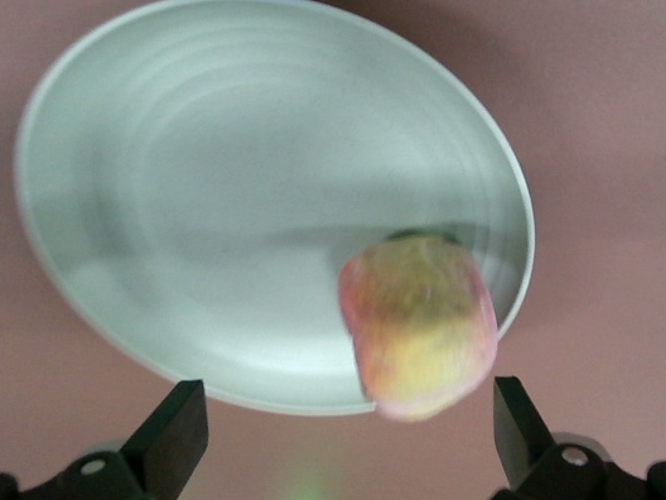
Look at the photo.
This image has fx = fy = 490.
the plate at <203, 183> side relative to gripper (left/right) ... Left.
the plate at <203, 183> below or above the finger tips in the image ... Above.
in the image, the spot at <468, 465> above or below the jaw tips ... Below.
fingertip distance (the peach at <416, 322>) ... 3.9 centimetres.
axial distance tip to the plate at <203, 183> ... 7.0 centimetres.
